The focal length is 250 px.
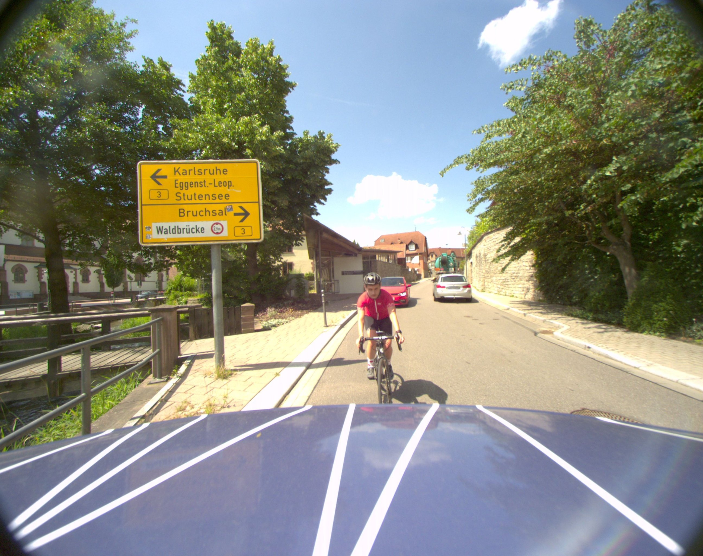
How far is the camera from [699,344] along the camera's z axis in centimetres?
475

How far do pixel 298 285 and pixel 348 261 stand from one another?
6.90m

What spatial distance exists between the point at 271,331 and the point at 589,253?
10.1 meters

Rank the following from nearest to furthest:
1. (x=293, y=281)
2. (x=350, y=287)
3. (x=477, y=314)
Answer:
(x=477, y=314) < (x=293, y=281) < (x=350, y=287)

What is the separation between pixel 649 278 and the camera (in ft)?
17.9

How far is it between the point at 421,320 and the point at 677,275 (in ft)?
21.1

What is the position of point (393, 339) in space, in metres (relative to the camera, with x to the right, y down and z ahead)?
(0.43, 0.63, 2.67)

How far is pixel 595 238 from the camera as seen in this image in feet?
23.4

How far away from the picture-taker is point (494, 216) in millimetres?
9608

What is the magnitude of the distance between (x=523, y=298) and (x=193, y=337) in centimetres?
1373

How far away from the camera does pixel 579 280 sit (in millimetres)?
8553

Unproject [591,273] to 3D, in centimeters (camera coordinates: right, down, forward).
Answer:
(732, -23, 759)

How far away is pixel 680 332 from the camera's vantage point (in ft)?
16.4

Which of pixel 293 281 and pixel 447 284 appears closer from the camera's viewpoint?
pixel 447 284

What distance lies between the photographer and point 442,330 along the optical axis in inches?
289

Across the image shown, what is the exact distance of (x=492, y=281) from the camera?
15719 mm

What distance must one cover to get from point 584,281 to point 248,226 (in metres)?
9.73

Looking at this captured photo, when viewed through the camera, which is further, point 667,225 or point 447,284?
point 447,284

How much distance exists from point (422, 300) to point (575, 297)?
7854 millimetres

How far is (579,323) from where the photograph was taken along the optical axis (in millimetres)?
7183

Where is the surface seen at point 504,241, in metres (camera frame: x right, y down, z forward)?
(5.90, -1.52, 9.58)

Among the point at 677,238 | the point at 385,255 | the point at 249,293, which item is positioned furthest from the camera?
the point at 385,255

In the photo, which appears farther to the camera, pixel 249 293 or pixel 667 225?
pixel 249 293
